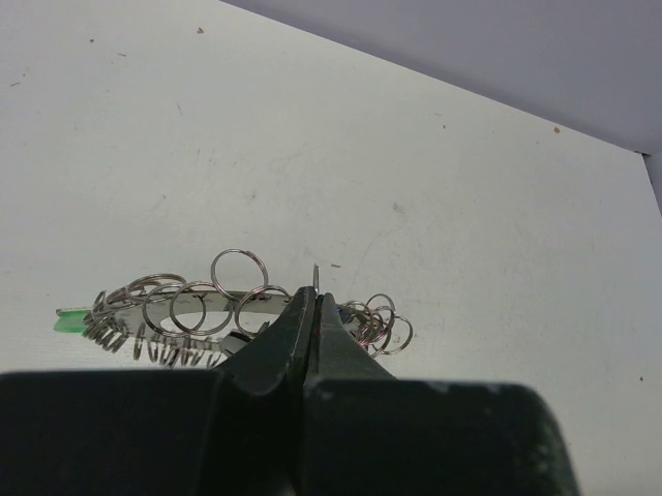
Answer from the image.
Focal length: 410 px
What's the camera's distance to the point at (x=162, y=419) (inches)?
approx. 1.2 inches

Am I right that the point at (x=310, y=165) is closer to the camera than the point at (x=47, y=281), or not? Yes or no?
no

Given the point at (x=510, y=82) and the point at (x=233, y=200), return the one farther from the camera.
the point at (x=510, y=82)

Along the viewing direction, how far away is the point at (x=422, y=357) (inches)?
approx. 18.9 inches

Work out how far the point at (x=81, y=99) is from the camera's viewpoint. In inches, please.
approx. 16.6 inches

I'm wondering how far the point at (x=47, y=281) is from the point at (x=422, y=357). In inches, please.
approx. 15.5 inches

